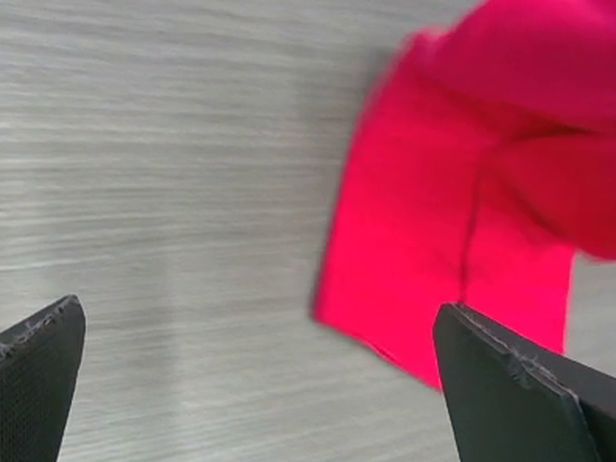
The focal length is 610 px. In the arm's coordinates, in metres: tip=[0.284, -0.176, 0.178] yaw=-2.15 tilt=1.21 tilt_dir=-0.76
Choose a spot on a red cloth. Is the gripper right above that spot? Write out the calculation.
Red cloth: pixel (472, 193)
Going straight down, the gripper lands at: (113, 365)
Offset right in the image ≈ 0.230 m
Offset up in the image ≈ 0.123 m
Image right, in the arm's axes = (cos(yaw), sin(yaw)) = (cos(-2.15), sin(-2.15)) = (-0.547, -0.837)
Image up, in the arm's axes = (-sin(yaw), cos(yaw)) = (0.837, -0.547)
Move = offset right × image right + offset up × image up = 0.230 × (-0.547, -0.837) + 0.123 × (0.837, -0.547) = (-0.023, -0.260) m
Target = tip + move = (0.284, -0.176) + (-0.023, -0.260) = (0.261, -0.436) m
Length of the move = √((-0.023)² + (-0.260)²) = 0.261 m
Lined up (within 0.02 m)? 0.261 ≥ 0.02, so no
